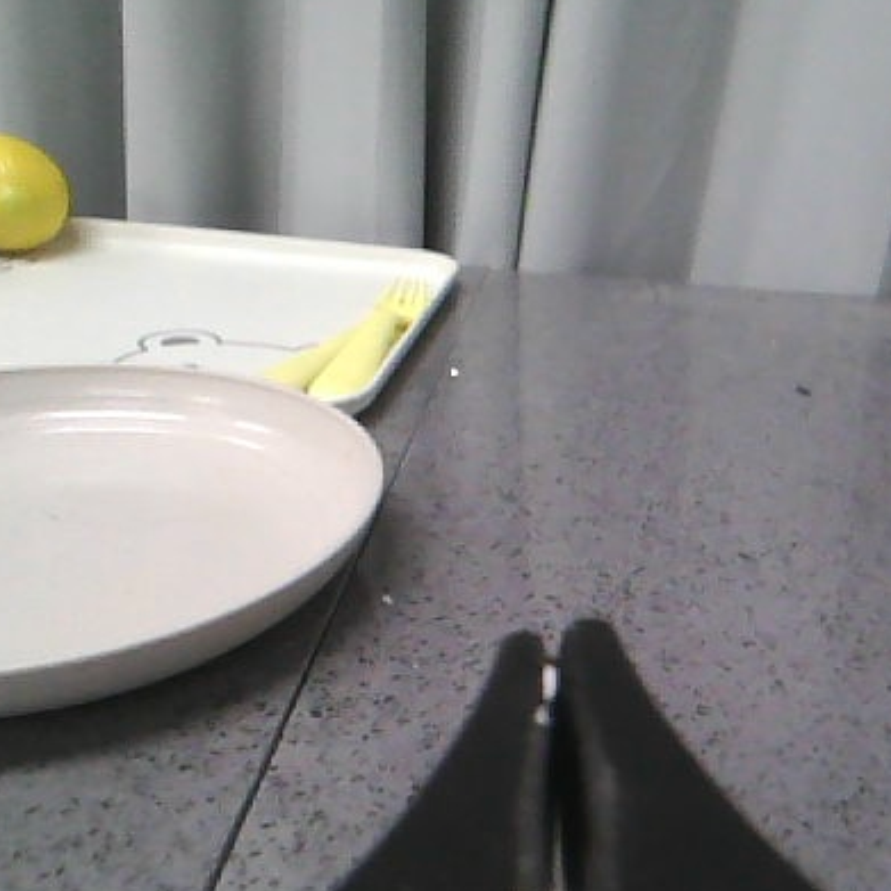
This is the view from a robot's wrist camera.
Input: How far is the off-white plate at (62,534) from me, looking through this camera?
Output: 348 millimetres.
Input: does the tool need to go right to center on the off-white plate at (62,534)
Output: No.
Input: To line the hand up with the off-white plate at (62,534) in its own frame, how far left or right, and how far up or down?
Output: 155 millimetres to the left, 89 millimetres down.
